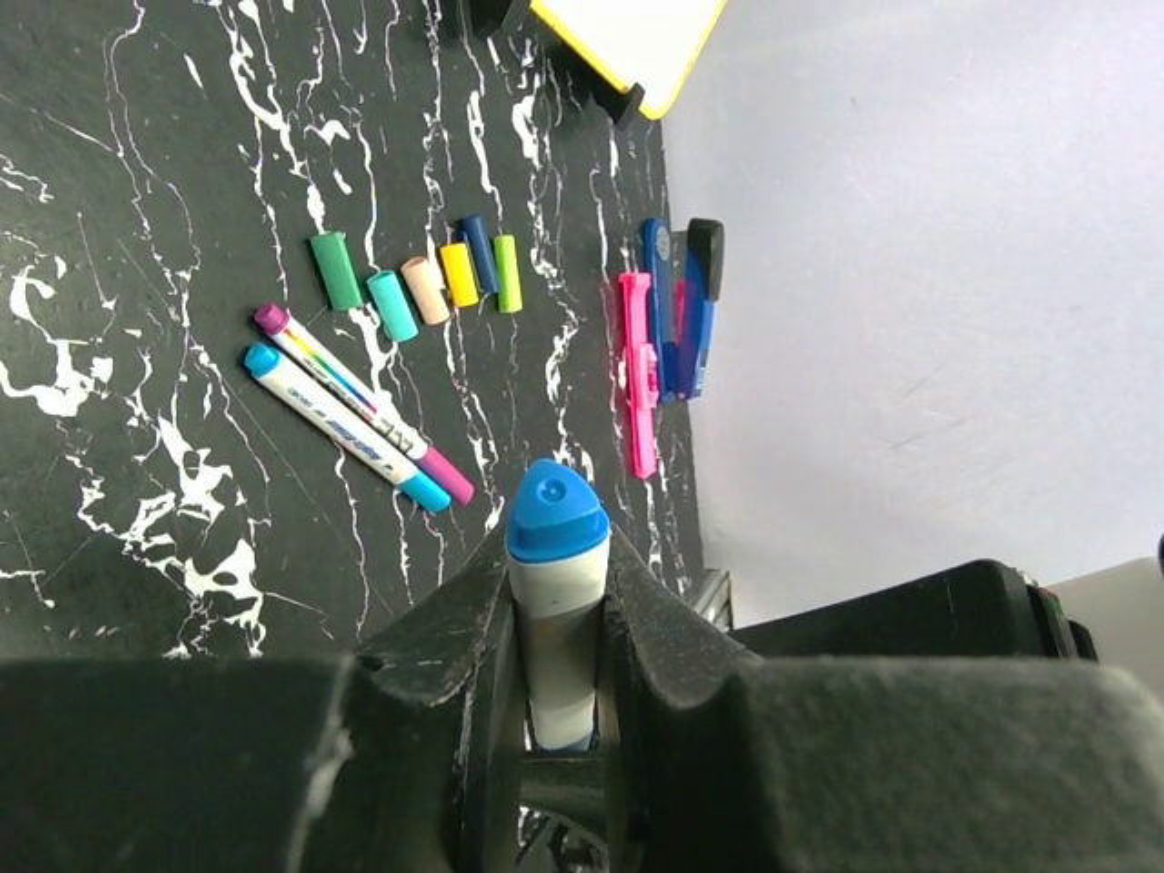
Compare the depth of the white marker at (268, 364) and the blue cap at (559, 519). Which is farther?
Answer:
The white marker is farther.
